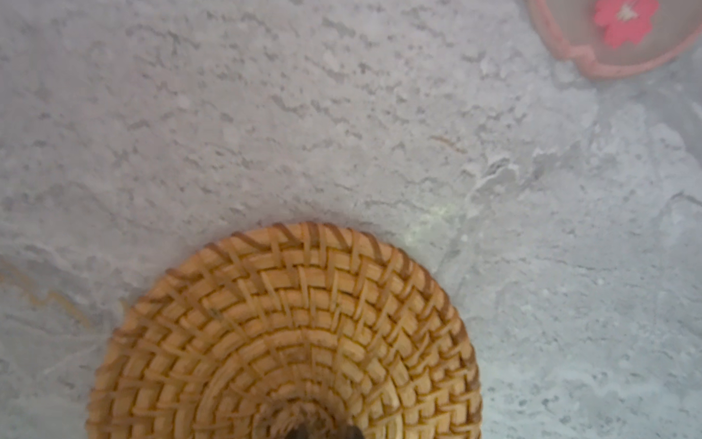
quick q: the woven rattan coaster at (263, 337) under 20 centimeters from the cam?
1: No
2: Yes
2: Yes
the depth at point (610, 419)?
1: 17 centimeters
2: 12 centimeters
2: 12 centimeters
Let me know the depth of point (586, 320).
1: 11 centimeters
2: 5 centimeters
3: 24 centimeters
1: 11 centimeters
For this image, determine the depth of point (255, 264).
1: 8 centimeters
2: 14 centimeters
1: 8 centimeters
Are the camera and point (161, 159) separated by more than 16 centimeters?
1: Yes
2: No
2: No
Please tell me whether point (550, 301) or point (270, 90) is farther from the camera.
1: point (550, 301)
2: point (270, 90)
1: point (550, 301)
